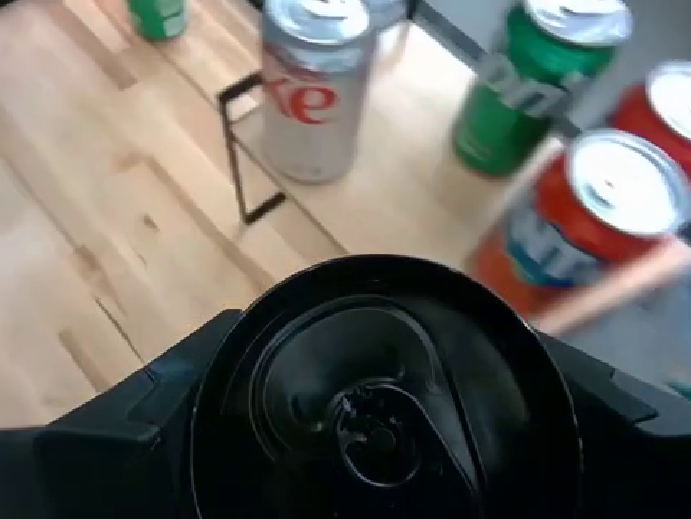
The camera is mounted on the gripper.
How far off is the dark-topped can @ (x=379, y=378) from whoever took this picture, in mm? 75
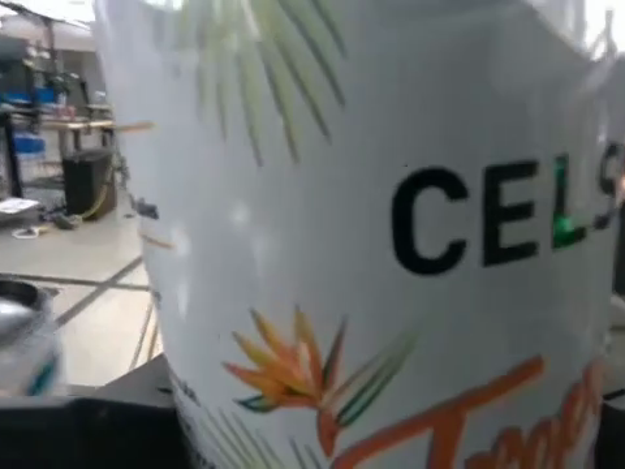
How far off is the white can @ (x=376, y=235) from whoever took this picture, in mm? 44
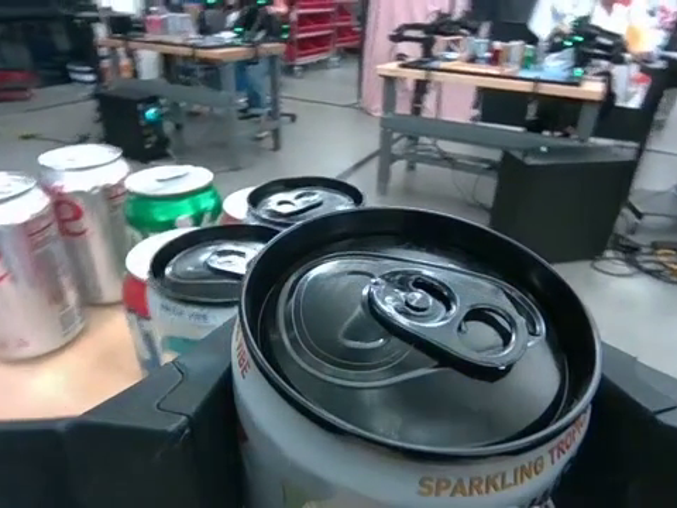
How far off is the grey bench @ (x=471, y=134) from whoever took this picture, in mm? 2596
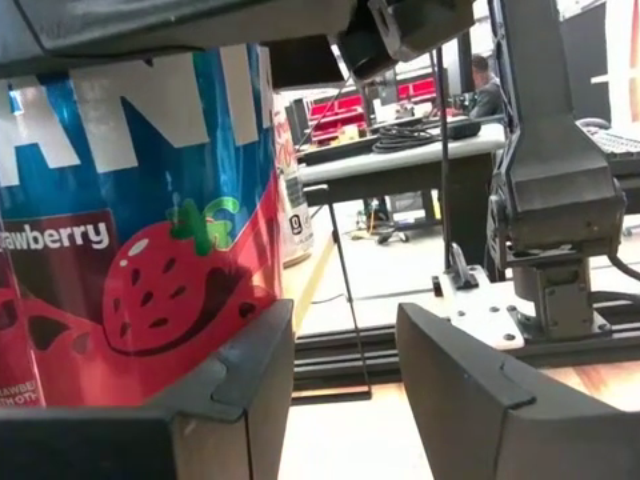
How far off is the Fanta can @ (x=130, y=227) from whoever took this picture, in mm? 85
